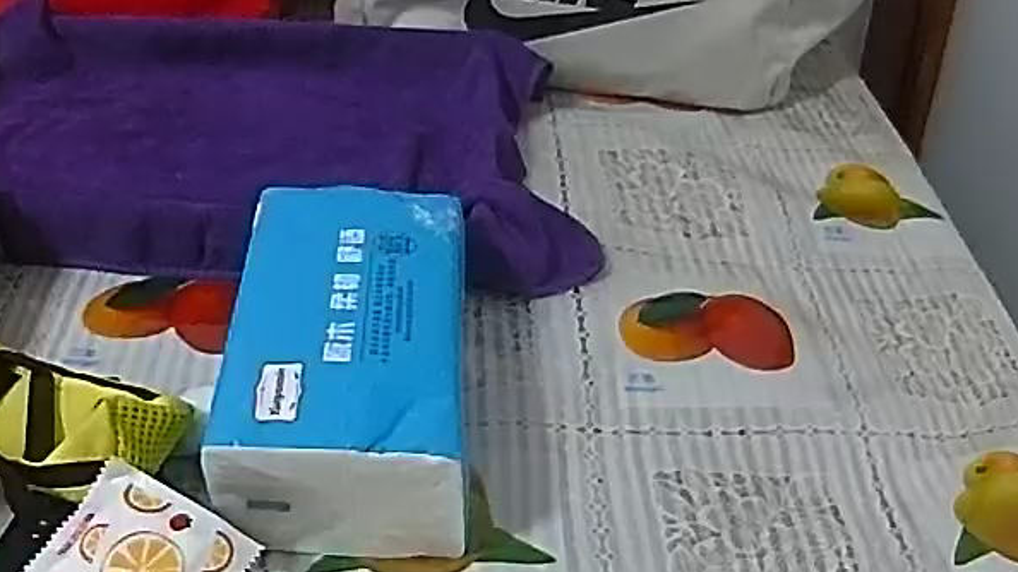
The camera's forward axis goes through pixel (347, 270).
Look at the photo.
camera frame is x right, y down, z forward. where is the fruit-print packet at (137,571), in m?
(-0.076, 0.092, 0.326)

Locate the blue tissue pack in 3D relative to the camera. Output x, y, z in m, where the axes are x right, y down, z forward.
(-0.012, 0.044, 0.350)

